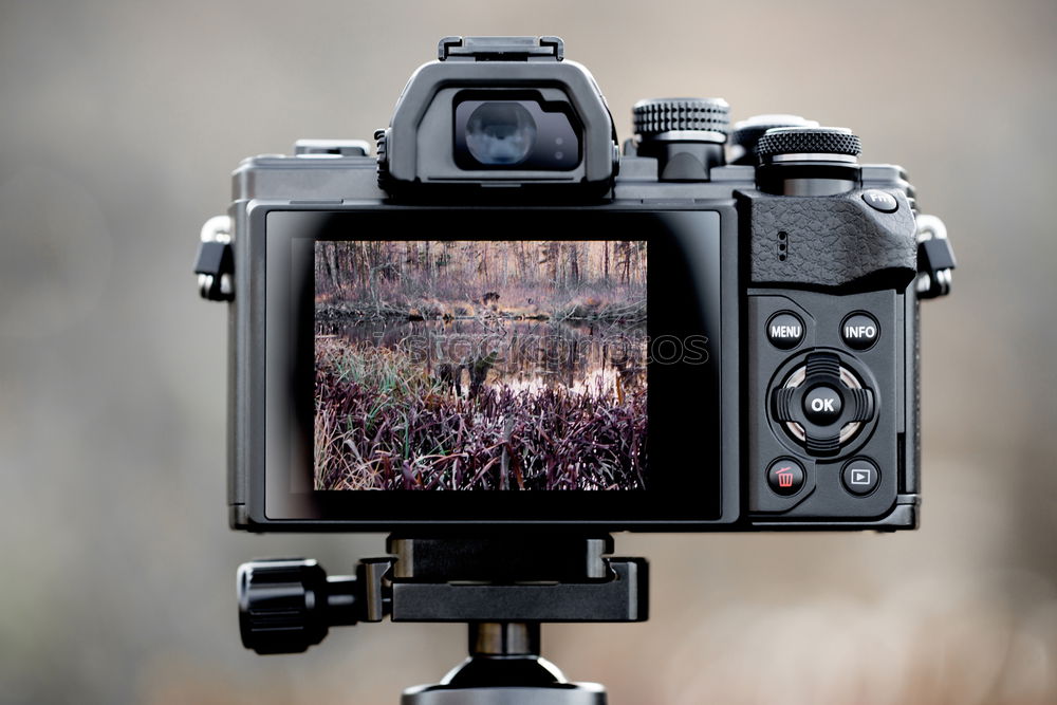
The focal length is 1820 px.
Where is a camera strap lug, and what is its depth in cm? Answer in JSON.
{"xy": [216, 260], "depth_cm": 30.5}
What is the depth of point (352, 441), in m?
0.300
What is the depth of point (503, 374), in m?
0.300
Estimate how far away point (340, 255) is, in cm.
30.2
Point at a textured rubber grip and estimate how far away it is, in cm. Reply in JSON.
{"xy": [827, 240], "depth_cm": 30.5}
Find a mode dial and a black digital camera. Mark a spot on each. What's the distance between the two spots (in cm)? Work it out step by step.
Mode dial: pixel (809, 144), depth ≈ 30.4 cm
Black digital camera: pixel (571, 317), depth ≈ 30.1 cm
Gap across the image ≈ 4.9 cm
Depth gap = 30.4 − 30.1 = 0.3 cm
Distance = √(gap across the image² + depth gap²) = √(4.9² + 0.3²) = 4.9 cm
